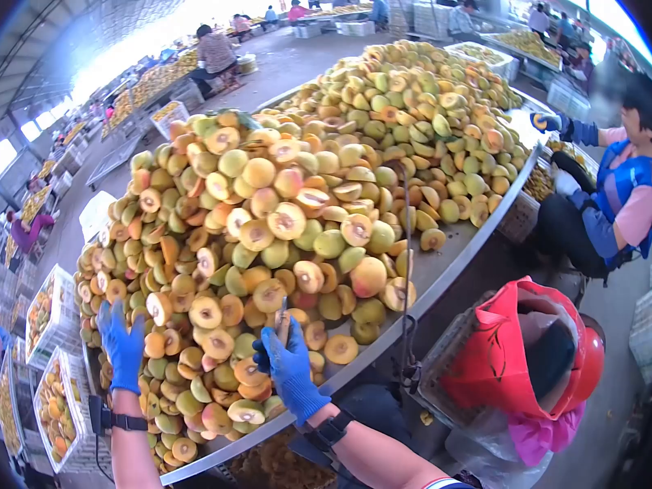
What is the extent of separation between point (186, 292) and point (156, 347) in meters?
0.156

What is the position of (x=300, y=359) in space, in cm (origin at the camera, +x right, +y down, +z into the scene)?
(-3.8, 16.9, 34.0)

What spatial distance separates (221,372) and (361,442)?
302 mm

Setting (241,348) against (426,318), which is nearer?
(241,348)

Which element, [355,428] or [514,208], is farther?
[514,208]

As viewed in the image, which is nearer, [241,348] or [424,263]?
[241,348]

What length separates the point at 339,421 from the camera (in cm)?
28.4

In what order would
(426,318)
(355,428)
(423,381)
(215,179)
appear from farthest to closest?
(426,318)
(423,381)
(215,179)
(355,428)

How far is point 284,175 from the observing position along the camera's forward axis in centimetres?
44.9

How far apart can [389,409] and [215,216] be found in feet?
1.687

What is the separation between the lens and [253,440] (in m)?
0.346

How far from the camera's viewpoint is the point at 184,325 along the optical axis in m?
0.492

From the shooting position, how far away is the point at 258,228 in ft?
1.524

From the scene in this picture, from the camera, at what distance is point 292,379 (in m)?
0.311

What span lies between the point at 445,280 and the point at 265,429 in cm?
45.2

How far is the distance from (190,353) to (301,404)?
28.2cm

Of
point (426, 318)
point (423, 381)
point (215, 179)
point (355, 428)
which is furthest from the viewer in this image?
point (426, 318)

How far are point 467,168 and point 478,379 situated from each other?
0.544 meters

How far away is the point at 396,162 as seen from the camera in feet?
2.044

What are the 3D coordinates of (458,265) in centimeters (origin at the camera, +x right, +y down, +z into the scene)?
(27.9, 4.2, 47.4)

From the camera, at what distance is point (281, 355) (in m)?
0.330

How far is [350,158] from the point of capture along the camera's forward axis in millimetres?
566

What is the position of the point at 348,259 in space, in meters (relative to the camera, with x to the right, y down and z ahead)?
(0.042, 0.028, 0.467)
